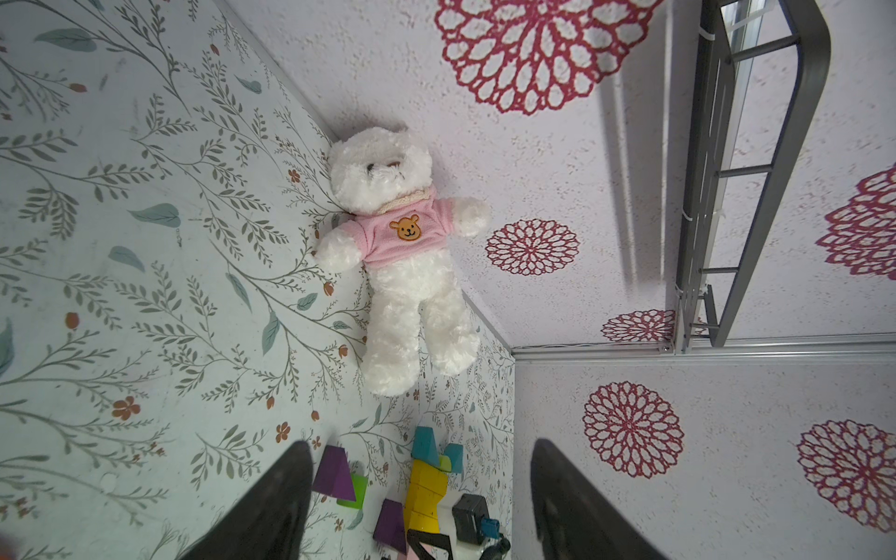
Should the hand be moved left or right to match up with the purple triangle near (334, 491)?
left
